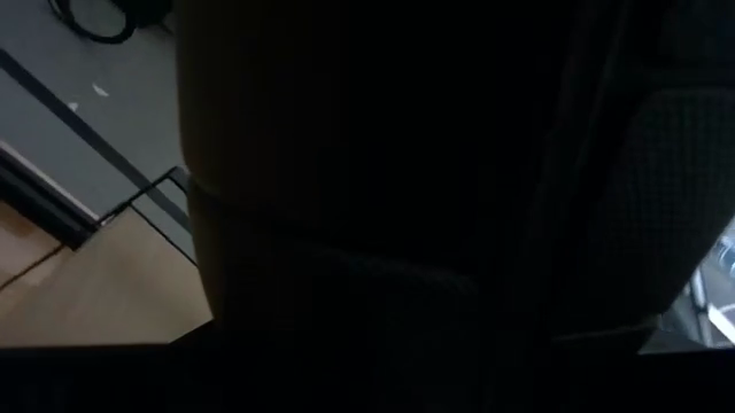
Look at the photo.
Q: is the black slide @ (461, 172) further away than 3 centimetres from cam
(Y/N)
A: Y
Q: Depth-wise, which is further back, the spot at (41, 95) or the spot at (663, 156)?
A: the spot at (41, 95)
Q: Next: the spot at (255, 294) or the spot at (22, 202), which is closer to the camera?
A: the spot at (255, 294)
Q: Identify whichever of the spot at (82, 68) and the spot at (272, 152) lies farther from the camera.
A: the spot at (82, 68)
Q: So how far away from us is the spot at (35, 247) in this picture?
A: 27 centimetres
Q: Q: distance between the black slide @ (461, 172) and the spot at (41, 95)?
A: 171 centimetres
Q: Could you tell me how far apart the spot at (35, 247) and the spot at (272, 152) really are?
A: 31 centimetres
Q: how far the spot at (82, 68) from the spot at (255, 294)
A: 188 centimetres
